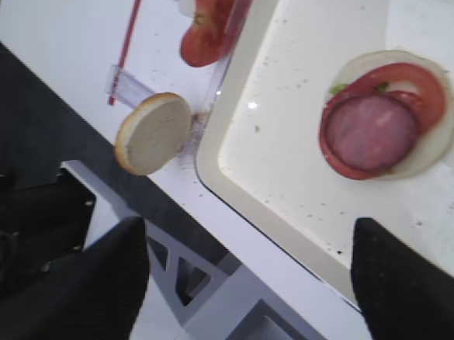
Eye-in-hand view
Looking down the gripper's axis, the fingertips are behind the tray at column 316, row 18 by 9.0 in.
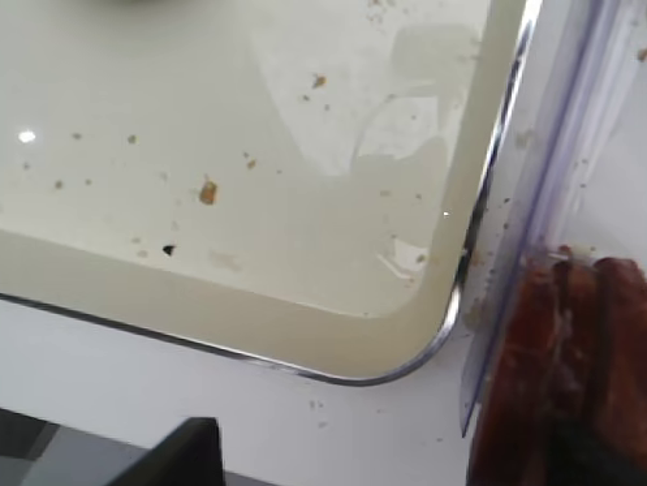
Looking down the gripper's axis, the fingertips are behind the tray at column 246, row 179 by 3.5 in.
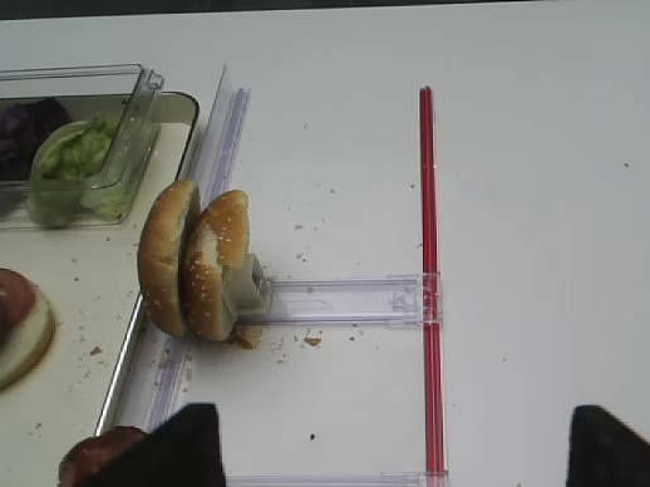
Looking down the gripper's axis, the fingertips are behind the tomato slice at column 11, row 289 by 10.7 in.
